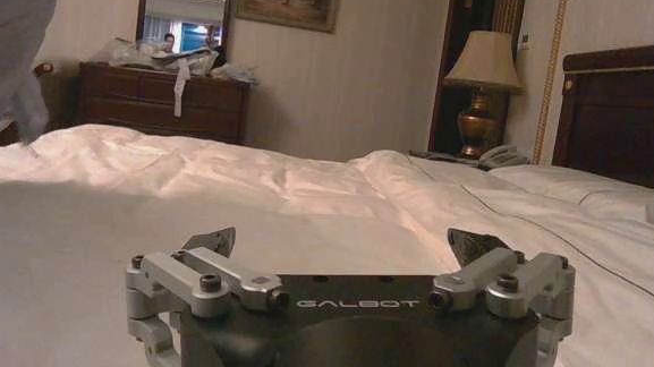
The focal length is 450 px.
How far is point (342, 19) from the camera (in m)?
3.75
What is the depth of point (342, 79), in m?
3.81
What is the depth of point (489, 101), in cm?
258.3
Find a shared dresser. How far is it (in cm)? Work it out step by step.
Pixel: (134, 97)
Endpoints: (80, 92), (245, 114)
Apparent size = √((245 - 80)² + (114 - 92)²) = 166 px
Actual size ≈ 115.8 cm
Distance = focal length · actual size / apparent size = 450 · 115.8 / 166 = 313.9 cm
